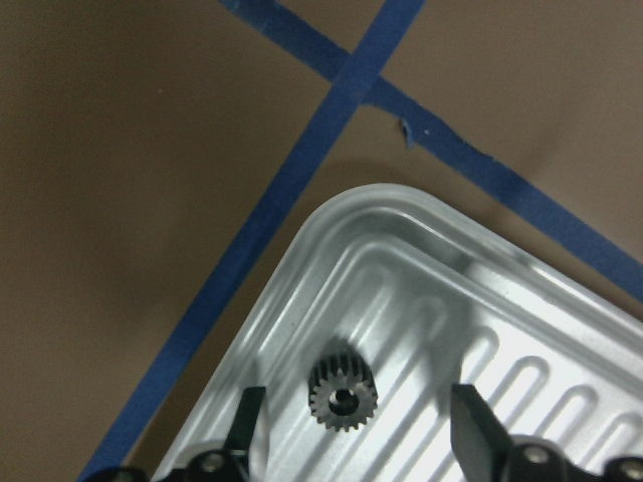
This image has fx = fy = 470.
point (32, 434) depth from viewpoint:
16.2 centimeters
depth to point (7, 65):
14.0 centimeters
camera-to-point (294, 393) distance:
15.6 centimeters
